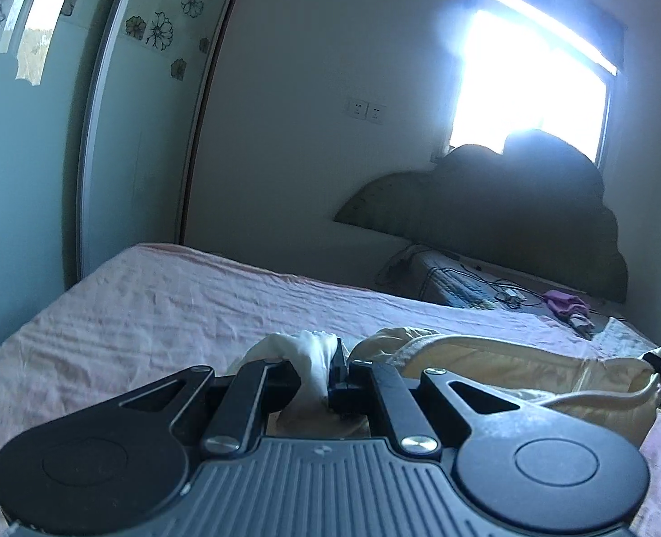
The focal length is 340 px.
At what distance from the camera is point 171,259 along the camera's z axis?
676 mm

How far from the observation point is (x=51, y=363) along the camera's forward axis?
11.72 inches

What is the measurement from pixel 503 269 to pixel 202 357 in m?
1.610

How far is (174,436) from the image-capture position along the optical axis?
0.059m

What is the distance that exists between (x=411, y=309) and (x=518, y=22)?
1.759 m

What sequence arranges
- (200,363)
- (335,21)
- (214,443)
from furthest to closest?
(335,21), (200,363), (214,443)

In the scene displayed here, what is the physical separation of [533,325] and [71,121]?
1.391 m

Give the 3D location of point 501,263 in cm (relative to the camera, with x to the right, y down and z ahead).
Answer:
(90.1, -2.8, 160.2)

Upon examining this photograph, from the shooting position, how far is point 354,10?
125.1 cm

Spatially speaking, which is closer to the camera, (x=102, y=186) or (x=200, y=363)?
(x=200, y=363)

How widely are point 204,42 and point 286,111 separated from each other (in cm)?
51.3

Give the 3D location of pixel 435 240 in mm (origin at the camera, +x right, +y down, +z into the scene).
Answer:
(517, -138, 1588)

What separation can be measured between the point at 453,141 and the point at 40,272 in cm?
173.8

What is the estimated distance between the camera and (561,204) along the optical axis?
1470mm

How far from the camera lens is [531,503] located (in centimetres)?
3.8

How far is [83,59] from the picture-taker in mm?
550

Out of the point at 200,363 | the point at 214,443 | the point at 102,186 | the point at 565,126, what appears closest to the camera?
the point at 214,443

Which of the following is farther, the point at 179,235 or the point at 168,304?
the point at 179,235

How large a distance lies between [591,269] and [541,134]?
882 millimetres

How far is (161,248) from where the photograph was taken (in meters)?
0.706

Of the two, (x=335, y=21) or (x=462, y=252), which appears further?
(x=462, y=252)

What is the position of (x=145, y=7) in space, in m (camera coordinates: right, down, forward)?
(-0.547, -0.785, 0.654)

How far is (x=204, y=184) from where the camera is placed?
59.69 inches
